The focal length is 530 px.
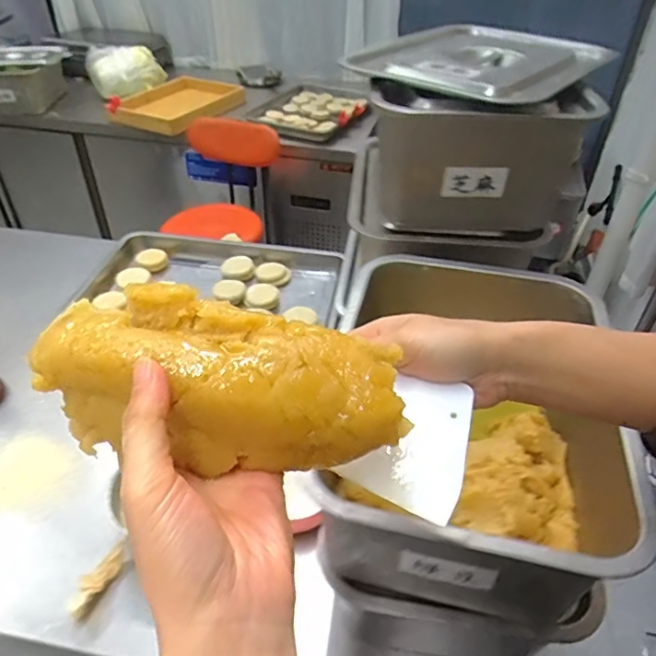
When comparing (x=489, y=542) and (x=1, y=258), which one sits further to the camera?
(x=1, y=258)

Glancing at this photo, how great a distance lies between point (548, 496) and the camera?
1.636 ft

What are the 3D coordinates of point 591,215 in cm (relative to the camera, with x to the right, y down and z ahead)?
(116.6, -50.0, 235.2)

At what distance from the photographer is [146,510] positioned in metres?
0.200

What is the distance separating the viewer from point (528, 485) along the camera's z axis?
50.6 cm

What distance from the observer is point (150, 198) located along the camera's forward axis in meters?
2.071

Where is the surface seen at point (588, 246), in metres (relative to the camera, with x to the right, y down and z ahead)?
(1.245, -0.390, 2.537)

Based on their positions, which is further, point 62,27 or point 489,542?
point 62,27

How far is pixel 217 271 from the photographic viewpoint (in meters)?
1.105

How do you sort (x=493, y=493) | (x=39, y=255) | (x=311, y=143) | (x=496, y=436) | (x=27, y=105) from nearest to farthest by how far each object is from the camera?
(x=493, y=493), (x=496, y=436), (x=39, y=255), (x=311, y=143), (x=27, y=105)

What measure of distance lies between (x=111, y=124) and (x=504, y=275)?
1.635m

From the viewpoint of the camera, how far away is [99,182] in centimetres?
195.8

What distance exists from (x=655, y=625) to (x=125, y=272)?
4.928ft

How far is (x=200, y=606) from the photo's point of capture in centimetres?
19.2

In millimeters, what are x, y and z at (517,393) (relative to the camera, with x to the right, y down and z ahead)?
(118, 41, 330)

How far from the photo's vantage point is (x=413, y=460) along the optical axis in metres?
0.296

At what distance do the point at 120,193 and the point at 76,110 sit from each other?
12.20 inches

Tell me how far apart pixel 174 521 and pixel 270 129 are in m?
1.532

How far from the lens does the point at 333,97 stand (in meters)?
1.858

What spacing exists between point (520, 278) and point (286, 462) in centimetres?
45.0

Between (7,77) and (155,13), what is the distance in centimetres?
67.3

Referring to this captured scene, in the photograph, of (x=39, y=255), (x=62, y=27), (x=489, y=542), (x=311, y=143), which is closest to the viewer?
(x=489, y=542)

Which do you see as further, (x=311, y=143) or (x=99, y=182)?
(x=99, y=182)
